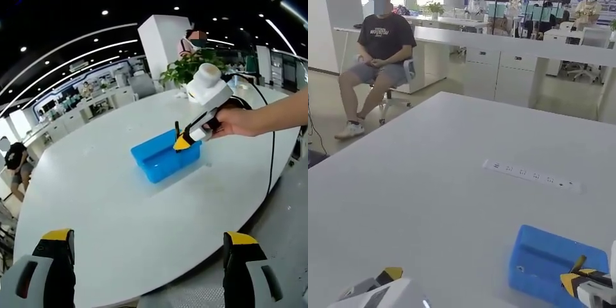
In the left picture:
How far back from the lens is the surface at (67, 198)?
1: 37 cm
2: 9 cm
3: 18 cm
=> 1: 37 cm
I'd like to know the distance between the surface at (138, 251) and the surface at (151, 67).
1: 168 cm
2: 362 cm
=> 2: 362 cm
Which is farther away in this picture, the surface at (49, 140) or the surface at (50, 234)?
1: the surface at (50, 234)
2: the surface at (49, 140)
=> 2: the surface at (49, 140)
